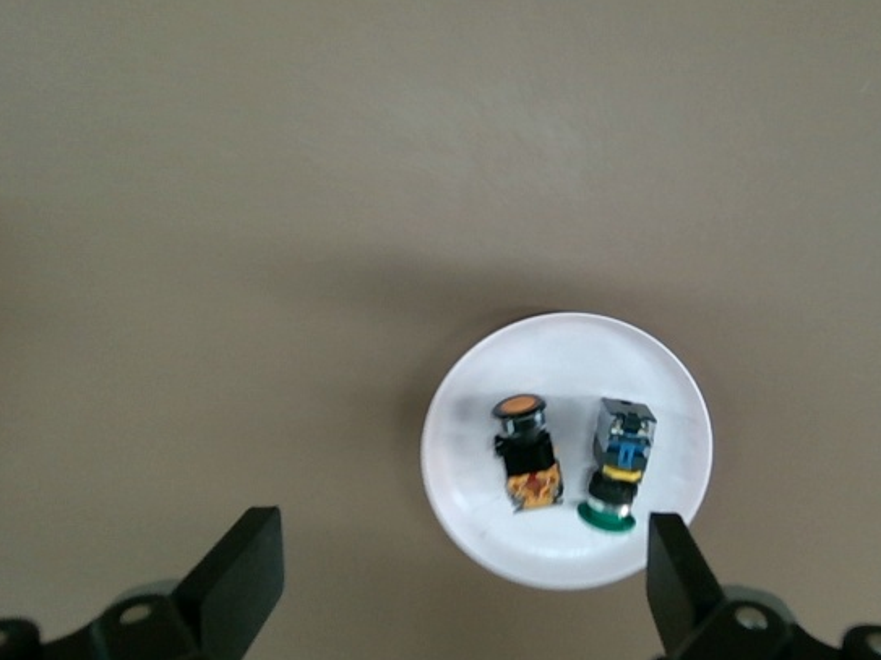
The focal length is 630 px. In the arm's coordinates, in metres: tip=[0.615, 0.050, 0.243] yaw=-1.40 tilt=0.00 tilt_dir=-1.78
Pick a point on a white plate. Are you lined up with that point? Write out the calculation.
White plate: pixel (575, 360)
Spot straight below the gripper: (489, 349)
Gap right in the image ≈ 0.054 m
Gap up in the image ≈ -0.009 m
Image right, in the arm's axes = (cos(yaw), sin(yaw)) = (cos(-1.40), sin(-1.40)) = (0.170, -0.985)
Image up, in the arm's axes = (-sin(yaw), cos(yaw)) = (0.985, 0.170)
Move = gap right * image right + gap up * image up = 0.054 * (0.170, -0.985) + (-0.009) * (0.985, 0.170) = (0.000, -0.055) m
Goal = tip + move = (0.615, 0.050) + (0.000, -0.055) = (0.615, -0.005) m
Length of the move = sqrt(0.000^2 + (-0.055)^2) = 0.055 m
Lined up (within 0.02 m)? 0.055 >= 0.02, so no
